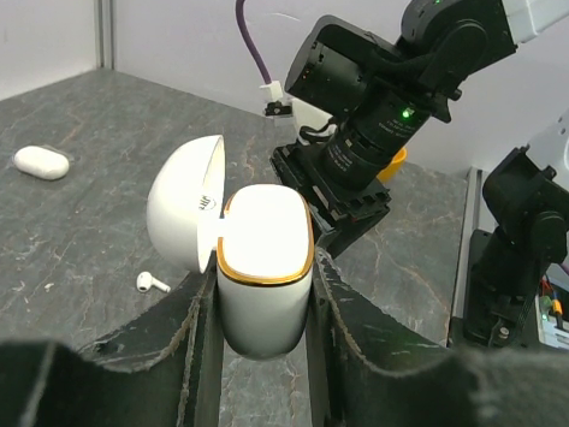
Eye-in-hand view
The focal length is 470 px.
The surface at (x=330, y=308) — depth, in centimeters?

It's 9.9 centimeters away.

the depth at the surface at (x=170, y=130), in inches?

About 28.4 inches from the camera.

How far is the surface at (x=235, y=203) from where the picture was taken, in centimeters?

The depth is 12.6 centimeters.

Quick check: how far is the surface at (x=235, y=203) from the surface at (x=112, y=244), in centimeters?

It comes to 39.7 centimeters.

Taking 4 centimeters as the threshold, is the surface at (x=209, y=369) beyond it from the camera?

Yes.

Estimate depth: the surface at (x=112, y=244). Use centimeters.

Around 48.5 centimeters.

